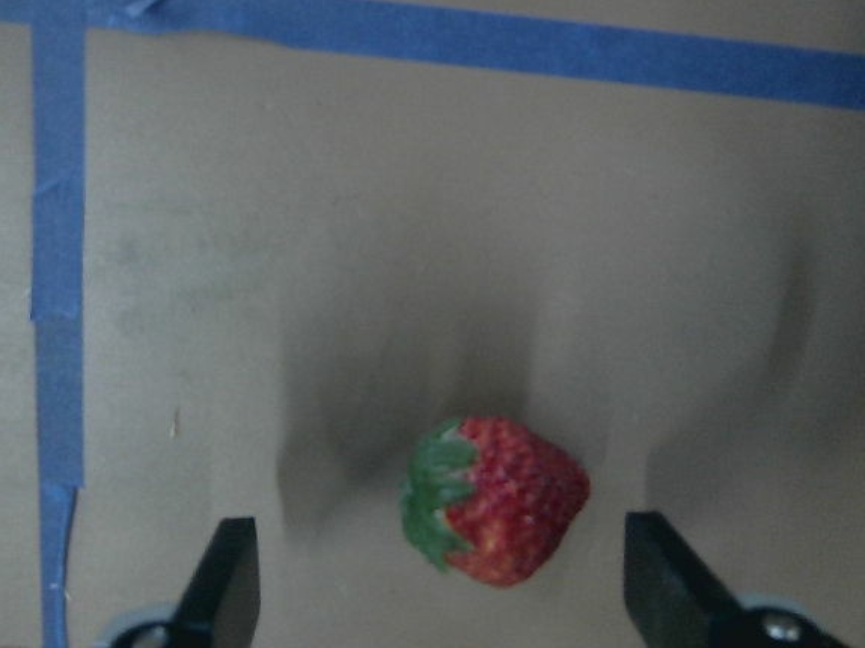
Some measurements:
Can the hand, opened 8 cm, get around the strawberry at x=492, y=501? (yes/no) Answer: Yes
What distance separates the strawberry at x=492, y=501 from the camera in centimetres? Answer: About 12.7 cm
